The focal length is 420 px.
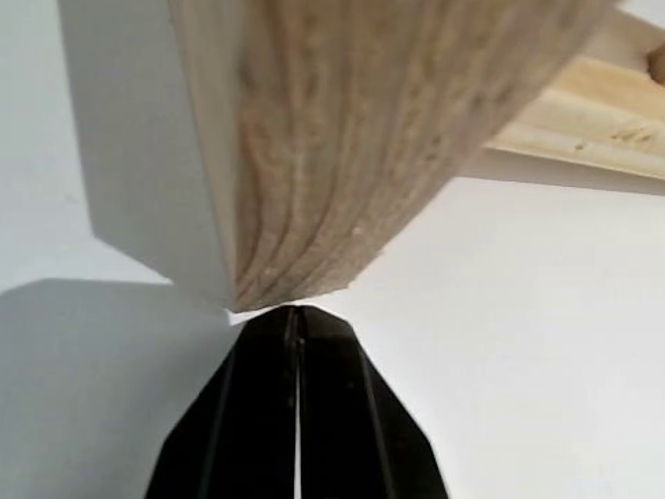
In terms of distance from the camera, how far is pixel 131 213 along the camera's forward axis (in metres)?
0.095

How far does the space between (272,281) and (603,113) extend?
108mm

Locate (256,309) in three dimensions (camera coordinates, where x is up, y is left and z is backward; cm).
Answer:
(-1.4, 1.8, -9.6)

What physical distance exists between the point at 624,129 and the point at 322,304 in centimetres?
10.6

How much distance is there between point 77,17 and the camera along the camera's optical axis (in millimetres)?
110

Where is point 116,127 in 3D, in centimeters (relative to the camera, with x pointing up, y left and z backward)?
(3.0, 5.3, -10.2)

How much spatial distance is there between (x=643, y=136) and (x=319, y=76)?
0.399 ft

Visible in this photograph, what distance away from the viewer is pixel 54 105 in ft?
0.324

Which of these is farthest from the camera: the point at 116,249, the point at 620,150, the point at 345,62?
the point at 620,150

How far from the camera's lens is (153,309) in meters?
0.089

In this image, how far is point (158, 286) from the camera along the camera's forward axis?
9.2 cm

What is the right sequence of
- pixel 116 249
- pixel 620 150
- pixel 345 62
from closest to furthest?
1. pixel 345 62
2. pixel 116 249
3. pixel 620 150

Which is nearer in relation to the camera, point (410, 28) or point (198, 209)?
point (410, 28)

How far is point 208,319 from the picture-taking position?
92 mm

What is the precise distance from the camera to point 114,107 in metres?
0.104

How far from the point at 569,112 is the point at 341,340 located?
9.7 centimetres

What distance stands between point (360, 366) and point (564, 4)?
83mm

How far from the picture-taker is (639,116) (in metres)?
0.133

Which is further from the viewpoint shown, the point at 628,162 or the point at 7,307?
the point at 628,162

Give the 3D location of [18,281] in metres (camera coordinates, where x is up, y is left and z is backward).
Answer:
(-0.006, 0.065, -0.081)

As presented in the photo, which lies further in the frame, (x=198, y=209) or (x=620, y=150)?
(x=620, y=150)

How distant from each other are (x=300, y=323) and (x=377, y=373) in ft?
0.053

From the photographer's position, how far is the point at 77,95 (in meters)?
0.102
